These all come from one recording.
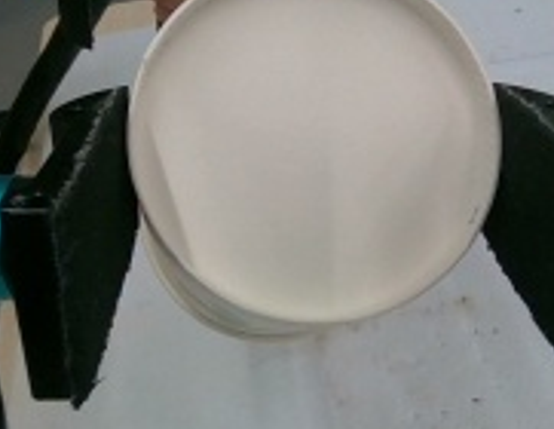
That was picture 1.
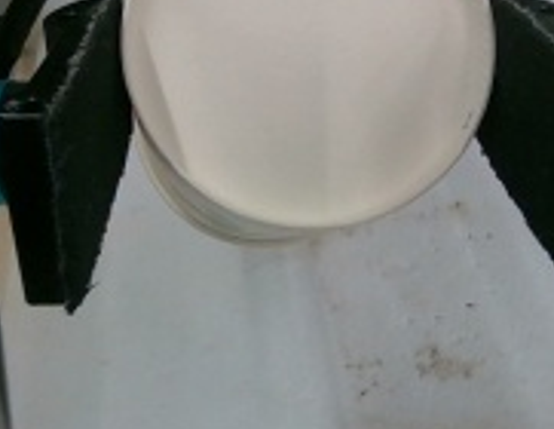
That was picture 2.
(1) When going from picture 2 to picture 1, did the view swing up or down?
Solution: up
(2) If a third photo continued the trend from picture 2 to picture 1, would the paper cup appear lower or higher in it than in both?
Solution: lower
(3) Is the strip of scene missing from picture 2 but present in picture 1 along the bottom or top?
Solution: top
